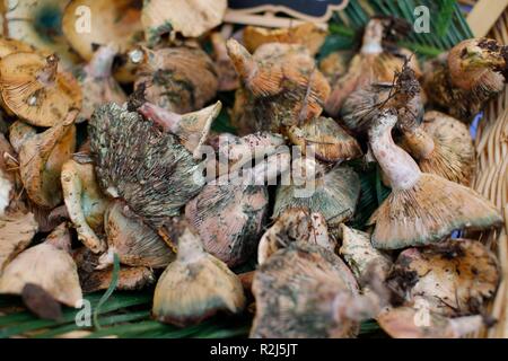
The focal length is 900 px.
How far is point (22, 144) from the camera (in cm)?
56.6
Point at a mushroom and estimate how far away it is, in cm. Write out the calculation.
Position in the image: (420, 199)
Opposite edges: (369, 142), (484, 228)
Size in the image = √((484 − 369)² + (228 − 142)²) = 144 px
Physical size ≈ 8.6 cm
Distance from the camera = focal length × physical size / size in the image = 900 × 8.6 / 144 = 53.8 cm
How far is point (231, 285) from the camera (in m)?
0.501
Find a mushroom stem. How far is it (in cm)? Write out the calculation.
Position in the image: (392, 153)
Opposite edges: (377, 119), (408, 188)
Size in the image = √((408 − 377)² + (188 − 119)²) = 76 px
Physical size ≈ 4.7 cm
Distance from the camera = focal length × physical size / size in the image = 900 × 4.7 / 76 = 55.7 cm
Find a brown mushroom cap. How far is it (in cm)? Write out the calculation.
Position in the image: (447, 276)
Opposite edges: (391, 275), (499, 278)
Size in the image = √((499 − 391)² + (278 − 275)²) = 108 px
Physical size ≈ 6.2 cm
Distance from the camera = focal length × physical size / size in the image = 900 × 6.2 / 108 = 51.7 cm
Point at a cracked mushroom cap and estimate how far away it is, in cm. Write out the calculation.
Position in the image: (142, 164)
Opposite edges: (94, 113), (182, 205)
Size in the image = √((182 − 94)² + (205 − 113)²) = 127 px
Physical size ≈ 7.6 cm
Distance from the camera = focal length × physical size / size in the image = 900 × 7.6 / 127 = 53.9 cm
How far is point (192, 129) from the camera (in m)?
0.561
